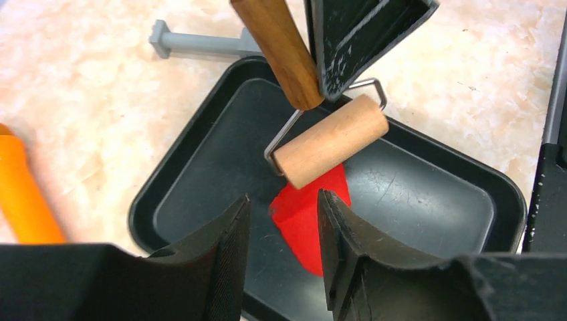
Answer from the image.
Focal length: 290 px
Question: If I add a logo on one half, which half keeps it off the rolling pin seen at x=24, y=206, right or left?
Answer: right

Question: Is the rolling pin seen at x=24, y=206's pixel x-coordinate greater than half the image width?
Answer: no

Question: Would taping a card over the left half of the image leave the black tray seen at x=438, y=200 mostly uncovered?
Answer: yes

